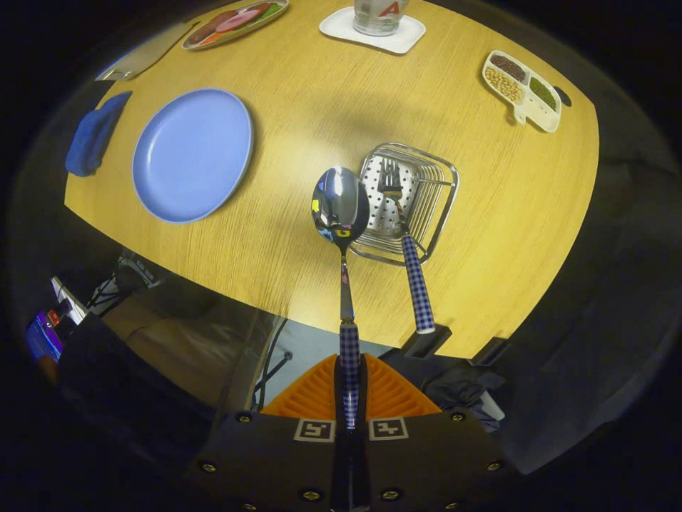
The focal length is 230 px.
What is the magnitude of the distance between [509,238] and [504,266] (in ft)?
0.17

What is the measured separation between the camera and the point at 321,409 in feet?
0.25

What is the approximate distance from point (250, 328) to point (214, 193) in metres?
0.31

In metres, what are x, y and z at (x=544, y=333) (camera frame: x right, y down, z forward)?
(0.548, 0.235, 0.416)

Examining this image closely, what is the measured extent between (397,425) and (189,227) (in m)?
0.34

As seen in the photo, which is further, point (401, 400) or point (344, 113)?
point (344, 113)

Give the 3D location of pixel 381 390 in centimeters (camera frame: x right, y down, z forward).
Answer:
(1.8, 7.0, 8.9)

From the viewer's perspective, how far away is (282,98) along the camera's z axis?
217mm

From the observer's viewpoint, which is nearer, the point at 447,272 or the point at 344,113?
the point at 344,113

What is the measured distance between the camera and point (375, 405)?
0.254 ft

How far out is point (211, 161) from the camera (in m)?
0.24

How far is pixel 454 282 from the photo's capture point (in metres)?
0.30

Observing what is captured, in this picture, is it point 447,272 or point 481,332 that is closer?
point 447,272

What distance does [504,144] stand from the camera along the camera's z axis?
0.743 ft

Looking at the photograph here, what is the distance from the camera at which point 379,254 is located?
28.9 centimetres

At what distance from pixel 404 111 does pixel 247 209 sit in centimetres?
23.7

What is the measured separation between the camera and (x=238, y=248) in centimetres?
29.0
